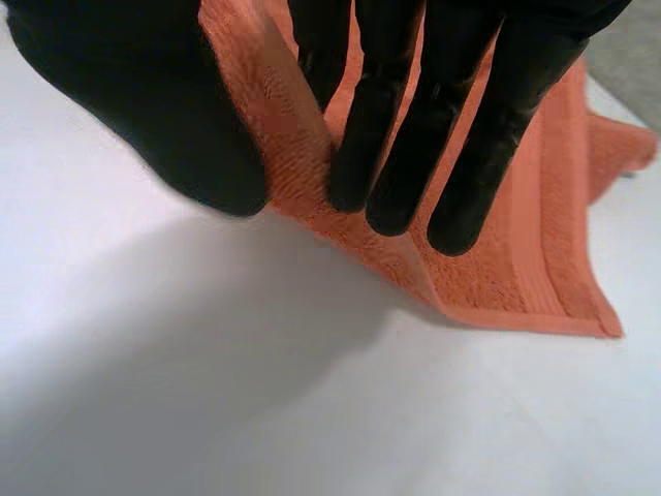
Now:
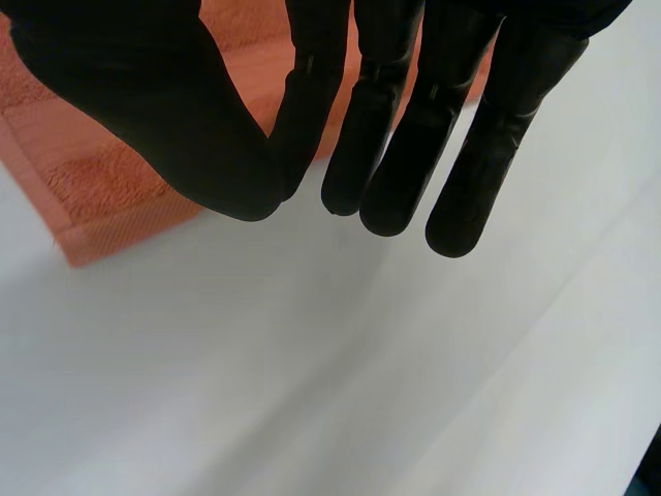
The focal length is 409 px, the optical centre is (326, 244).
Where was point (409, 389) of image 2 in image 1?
out of view
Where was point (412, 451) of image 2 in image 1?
out of view
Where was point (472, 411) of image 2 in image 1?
out of view
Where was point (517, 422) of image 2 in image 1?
out of view
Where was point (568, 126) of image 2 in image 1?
out of view
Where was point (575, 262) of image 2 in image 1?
out of view
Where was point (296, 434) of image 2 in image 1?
out of view
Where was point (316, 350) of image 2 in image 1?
out of view
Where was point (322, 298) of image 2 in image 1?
out of view
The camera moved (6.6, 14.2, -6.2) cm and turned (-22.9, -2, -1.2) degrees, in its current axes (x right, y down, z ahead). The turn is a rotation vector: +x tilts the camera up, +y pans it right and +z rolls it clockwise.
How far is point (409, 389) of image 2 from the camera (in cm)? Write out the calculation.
Same point in image 1: out of view, so can't triangulate
Depth ≈ 21.7 cm
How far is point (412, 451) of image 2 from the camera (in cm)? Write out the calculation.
Same point in image 1: out of view, so can't triangulate
Depth ≈ 21.3 cm
